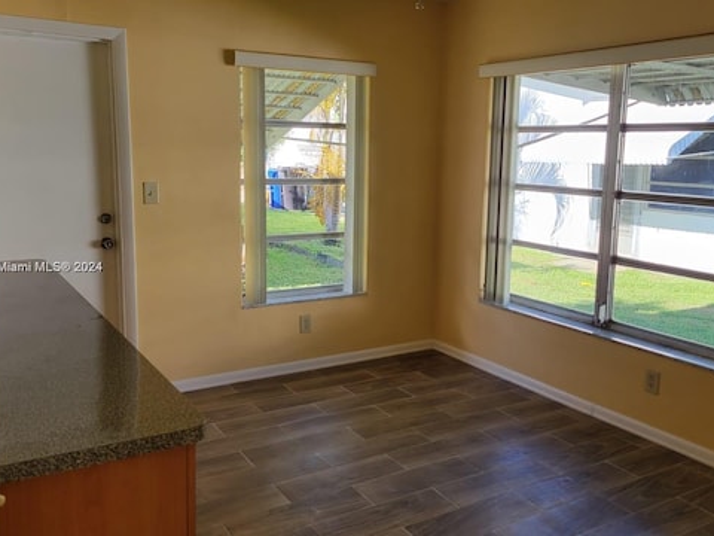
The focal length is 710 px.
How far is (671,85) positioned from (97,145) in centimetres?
299

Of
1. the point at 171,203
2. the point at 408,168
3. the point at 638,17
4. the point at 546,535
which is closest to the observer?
the point at 546,535

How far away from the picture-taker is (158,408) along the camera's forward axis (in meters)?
1.49

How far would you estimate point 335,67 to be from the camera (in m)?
4.43

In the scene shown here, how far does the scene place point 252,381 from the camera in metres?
4.43

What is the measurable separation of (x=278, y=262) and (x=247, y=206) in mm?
440

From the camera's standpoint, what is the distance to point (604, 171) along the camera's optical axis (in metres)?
3.80

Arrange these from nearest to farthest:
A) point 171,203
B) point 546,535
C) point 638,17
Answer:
point 546,535, point 638,17, point 171,203

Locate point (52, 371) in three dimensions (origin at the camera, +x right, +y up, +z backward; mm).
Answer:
(-717, -244, -1707)

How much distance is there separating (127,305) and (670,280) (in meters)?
2.92

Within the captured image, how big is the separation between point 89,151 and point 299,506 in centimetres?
222

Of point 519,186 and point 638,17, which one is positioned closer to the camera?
point 638,17

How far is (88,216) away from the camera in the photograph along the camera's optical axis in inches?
154

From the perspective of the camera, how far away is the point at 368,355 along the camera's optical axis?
4.92m

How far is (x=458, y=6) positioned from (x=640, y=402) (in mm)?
2747

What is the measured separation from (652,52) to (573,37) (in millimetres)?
557

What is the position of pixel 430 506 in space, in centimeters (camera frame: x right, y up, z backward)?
(30, -97, -288)

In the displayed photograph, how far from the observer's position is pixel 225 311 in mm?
4344

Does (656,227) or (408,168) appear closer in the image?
(656,227)

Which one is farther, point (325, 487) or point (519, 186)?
point (519, 186)

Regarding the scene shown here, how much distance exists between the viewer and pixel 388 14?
460 centimetres

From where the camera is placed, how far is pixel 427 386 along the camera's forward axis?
437 centimetres

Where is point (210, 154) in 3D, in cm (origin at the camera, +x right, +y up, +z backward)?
(-85, 66, -414)
